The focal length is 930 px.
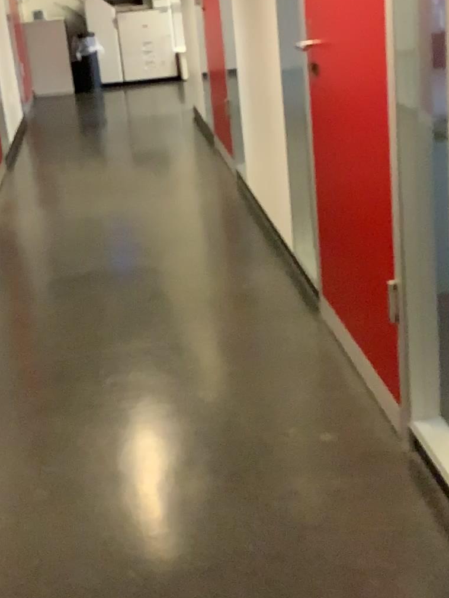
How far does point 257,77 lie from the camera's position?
174 inches

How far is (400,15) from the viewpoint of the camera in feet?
7.61

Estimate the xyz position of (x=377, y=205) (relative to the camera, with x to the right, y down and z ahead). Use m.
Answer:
(0.44, -0.27, 2.69)

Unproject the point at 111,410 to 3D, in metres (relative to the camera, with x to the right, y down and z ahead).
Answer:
(-0.37, 0.36, 3.06)

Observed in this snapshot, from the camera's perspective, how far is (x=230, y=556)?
233 centimetres

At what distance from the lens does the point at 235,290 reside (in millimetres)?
3939

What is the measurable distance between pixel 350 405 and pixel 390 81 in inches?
41.1

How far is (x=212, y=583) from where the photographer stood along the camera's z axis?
2242mm

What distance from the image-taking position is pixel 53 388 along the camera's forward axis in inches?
128

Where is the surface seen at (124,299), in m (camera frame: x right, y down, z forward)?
(-0.42, 0.00, 3.95)

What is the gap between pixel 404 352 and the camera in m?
2.73

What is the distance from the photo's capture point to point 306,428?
286cm

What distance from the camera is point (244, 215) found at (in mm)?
4961
